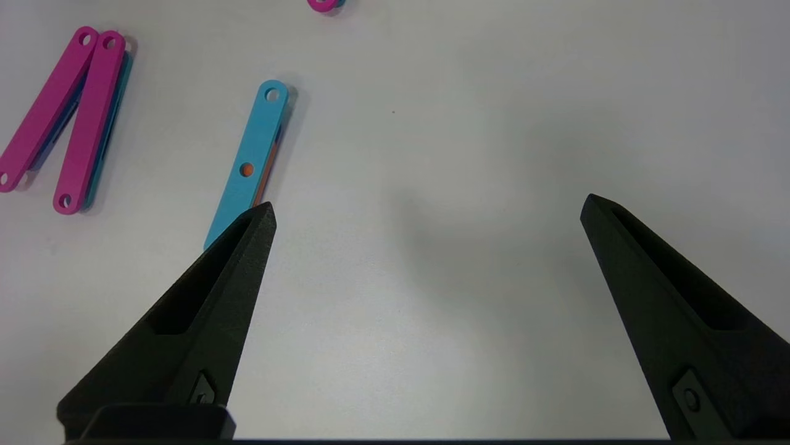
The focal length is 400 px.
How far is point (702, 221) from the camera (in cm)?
22.1
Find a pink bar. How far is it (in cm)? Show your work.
Pixel: (108, 53)
Edge pixels: (65, 213), (114, 31)
Size in pixels = √((114 - 65)² + (213 - 31)²) = 188 px
Real size ≈ 12.8 cm
Distance = focal length × real size / size in pixels = 400 × 12.8 / 188 = 27.2 cm
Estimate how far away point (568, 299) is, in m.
0.224
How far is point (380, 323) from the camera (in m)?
0.237
